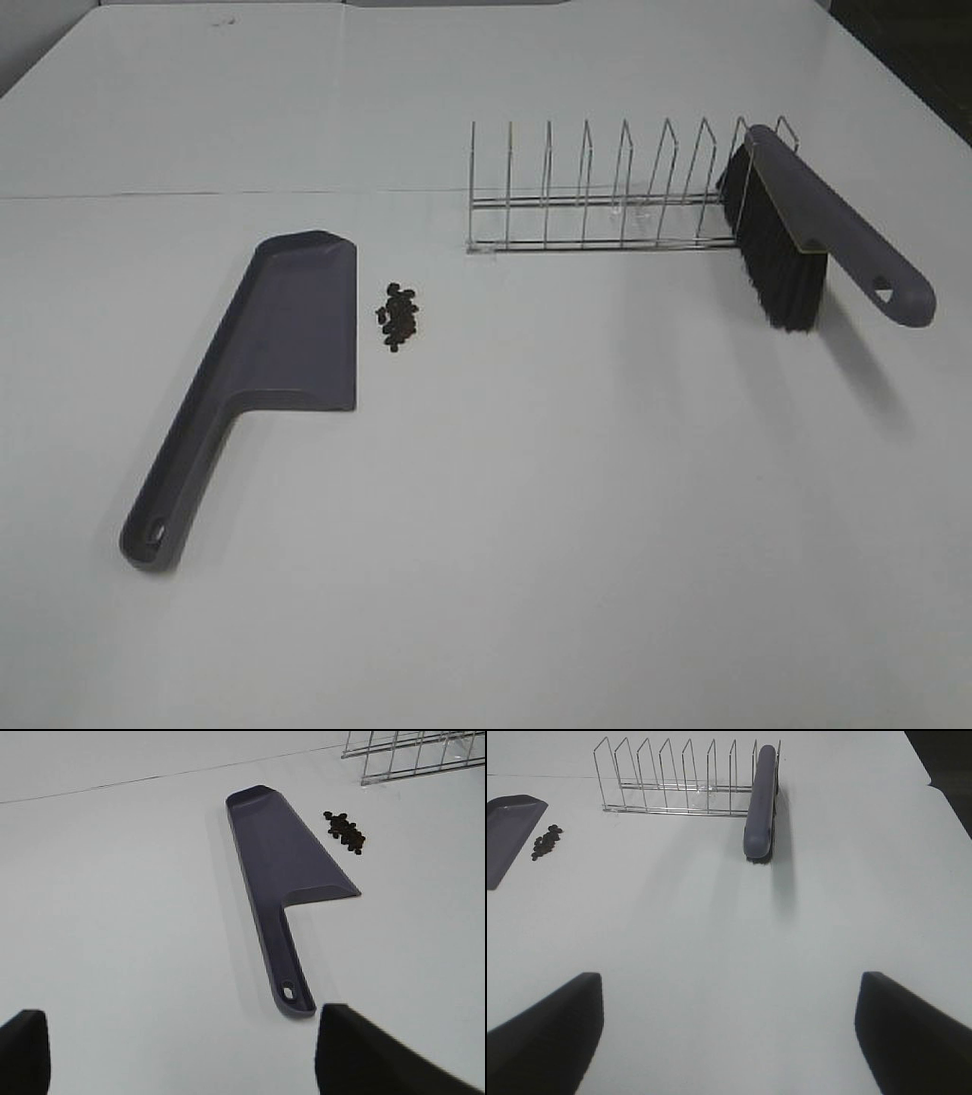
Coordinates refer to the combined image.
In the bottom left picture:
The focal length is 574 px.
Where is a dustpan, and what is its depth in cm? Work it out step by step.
Location: (285, 871)
Endpoints: (251, 909), (353, 883)
Apparent size = √((353 - 251)² + (909 - 883)²) = 105 px
True size ≈ 10.3 cm
Depth = focal length × true size / apparent size = 574 × 10.3 / 105 = 56.3 cm
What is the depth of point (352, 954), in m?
0.50
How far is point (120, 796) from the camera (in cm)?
68.9
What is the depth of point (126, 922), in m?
0.55
